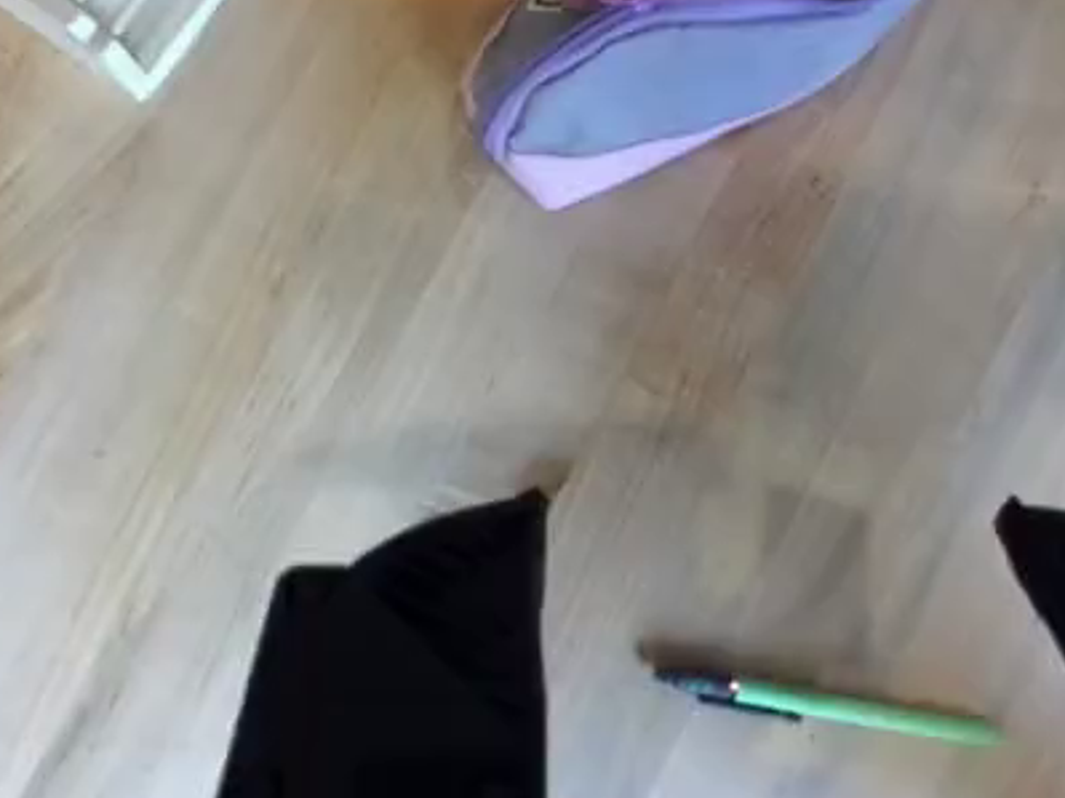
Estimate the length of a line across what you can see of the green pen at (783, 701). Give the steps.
Actual size ~ 14.3 cm
Edges: (663, 681), (1000, 739)
Size in pixels = sqrt((1000 - 663)**2 + (739 - 681)**2) = 342 px
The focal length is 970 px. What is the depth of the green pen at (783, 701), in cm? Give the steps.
Distance = focal length * actual size / size in pixels = 970 * 14.3 / 342 = 40.6 cm
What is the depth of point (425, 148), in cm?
41.9
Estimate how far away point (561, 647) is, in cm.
40.9
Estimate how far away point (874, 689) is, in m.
0.41
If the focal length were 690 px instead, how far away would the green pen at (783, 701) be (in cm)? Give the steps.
Distance = focal length * actual size / size in pixels = 690 * 14.3 / 342 = 28.9 cm
